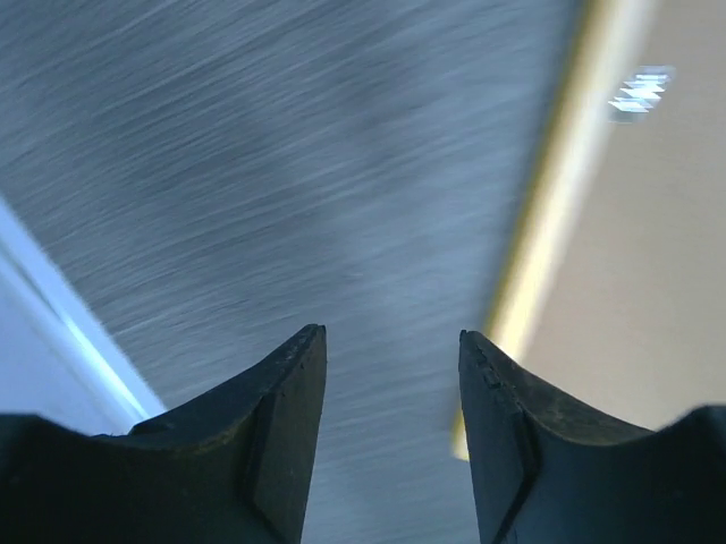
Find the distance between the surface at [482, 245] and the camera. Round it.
23 cm
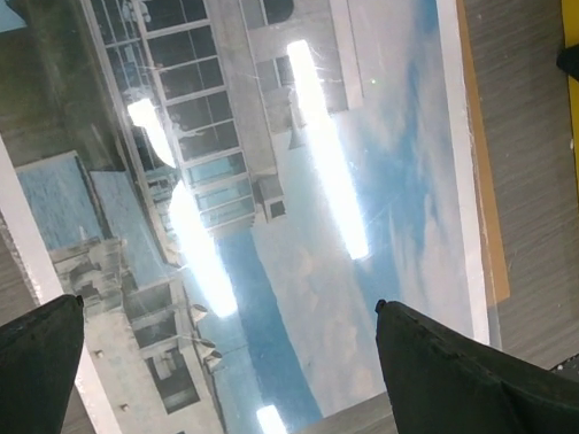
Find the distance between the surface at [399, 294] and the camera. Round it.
37 cm
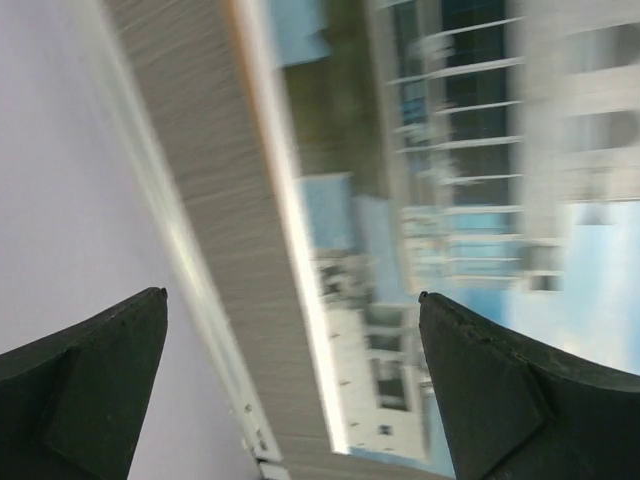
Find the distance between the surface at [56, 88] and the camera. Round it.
31 cm
